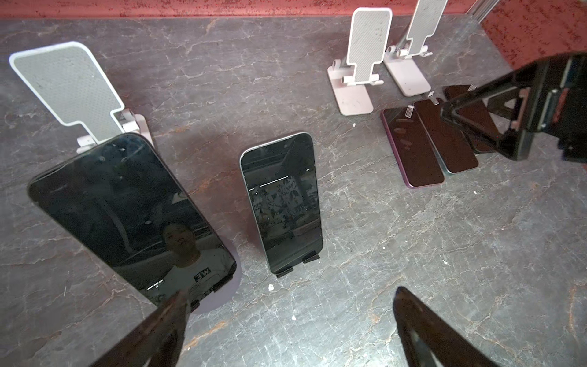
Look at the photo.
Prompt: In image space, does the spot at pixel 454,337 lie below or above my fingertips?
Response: below

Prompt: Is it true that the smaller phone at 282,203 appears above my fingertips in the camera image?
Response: yes

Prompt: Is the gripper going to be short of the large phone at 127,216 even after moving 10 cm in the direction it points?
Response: no

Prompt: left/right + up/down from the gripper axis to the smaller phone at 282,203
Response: left 0.9 cm / down 2.1 cm

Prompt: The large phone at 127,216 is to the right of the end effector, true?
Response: no

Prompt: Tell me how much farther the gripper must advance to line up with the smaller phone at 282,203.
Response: 11.0 cm

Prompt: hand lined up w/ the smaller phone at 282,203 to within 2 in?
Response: yes

